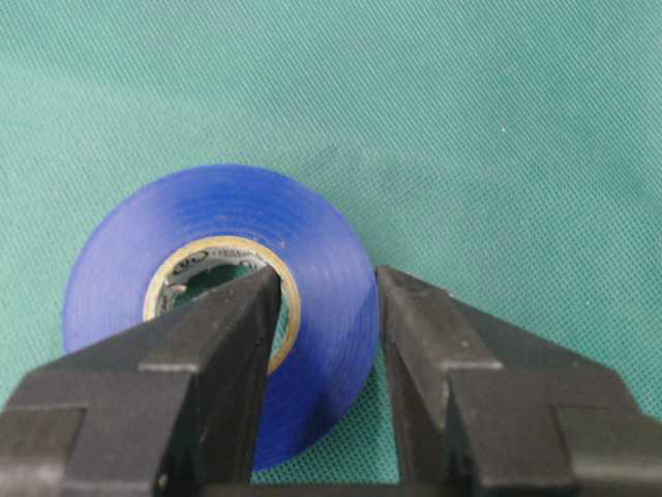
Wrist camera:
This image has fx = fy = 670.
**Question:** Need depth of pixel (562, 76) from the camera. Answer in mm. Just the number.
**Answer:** 182

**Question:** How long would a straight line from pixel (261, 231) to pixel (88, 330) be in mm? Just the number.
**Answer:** 41

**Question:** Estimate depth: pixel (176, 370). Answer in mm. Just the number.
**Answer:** 82

